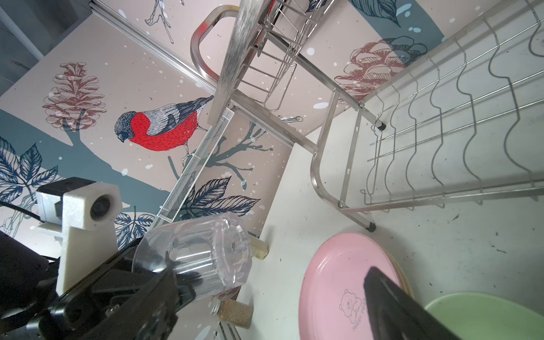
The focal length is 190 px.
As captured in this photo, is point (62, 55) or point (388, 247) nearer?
point (388, 247)

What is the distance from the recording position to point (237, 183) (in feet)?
2.76

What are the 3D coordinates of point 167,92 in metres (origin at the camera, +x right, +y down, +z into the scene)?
(-0.428, -0.290, 0.792)

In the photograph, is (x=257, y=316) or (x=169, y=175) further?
(x=169, y=175)

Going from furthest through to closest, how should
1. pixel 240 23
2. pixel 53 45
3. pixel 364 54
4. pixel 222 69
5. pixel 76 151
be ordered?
pixel 53 45 → pixel 76 151 → pixel 364 54 → pixel 222 69 → pixel 240 23

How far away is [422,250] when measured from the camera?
0.27 meters

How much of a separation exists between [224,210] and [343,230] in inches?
20.68

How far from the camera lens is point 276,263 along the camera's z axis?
1.867 ft

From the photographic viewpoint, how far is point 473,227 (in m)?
0.23

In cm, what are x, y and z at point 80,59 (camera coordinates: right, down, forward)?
(-68.8, -36.5, 69.0)

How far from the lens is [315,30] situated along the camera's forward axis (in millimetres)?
528

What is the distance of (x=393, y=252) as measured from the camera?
0.30 meters

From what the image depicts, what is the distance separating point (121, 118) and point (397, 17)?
901 mm

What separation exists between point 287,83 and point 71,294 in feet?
2.35

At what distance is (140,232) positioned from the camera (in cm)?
66.7

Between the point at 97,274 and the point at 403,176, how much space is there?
43.3 cm

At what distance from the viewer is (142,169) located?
0.71 metres
